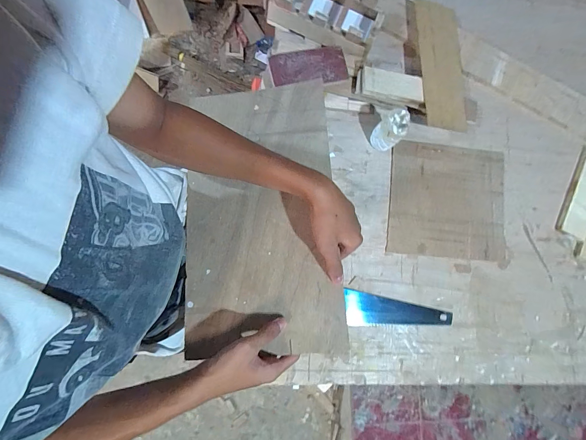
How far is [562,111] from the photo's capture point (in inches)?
32.69

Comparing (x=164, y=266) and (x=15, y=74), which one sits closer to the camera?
(x=15, y=74)

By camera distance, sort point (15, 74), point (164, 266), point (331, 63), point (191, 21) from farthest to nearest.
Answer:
point (191, 21)
point (331, 63)
point (164, 266)
point (15, 74)

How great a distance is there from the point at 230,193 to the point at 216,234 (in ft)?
0.21

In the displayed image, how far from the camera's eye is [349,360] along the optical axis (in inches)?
27.69

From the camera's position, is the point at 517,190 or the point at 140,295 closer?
the point at 140,295

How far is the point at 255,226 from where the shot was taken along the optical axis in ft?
1.43

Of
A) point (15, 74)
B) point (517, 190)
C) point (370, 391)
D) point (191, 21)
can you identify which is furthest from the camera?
point (191, 21)

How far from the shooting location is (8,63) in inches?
6.09

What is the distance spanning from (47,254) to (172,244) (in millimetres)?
160

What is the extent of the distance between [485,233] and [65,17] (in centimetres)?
87.8

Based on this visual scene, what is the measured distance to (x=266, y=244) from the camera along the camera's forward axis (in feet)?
1.40

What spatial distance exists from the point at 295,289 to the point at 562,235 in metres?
0.81

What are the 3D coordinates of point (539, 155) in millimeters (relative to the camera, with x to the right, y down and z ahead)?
(680, -179, 815)

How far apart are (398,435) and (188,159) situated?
140.2 centimetres

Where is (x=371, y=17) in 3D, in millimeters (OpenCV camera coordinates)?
(203, -525, 765)

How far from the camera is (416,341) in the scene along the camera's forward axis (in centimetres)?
72.1

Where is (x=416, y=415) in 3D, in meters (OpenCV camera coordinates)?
(0.520, 0.821, 1.242)

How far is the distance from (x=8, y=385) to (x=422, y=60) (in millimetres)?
959

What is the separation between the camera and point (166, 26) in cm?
138.8

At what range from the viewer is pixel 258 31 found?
145.8 cm

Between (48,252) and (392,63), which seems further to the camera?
(392,63)

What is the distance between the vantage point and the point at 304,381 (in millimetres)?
684
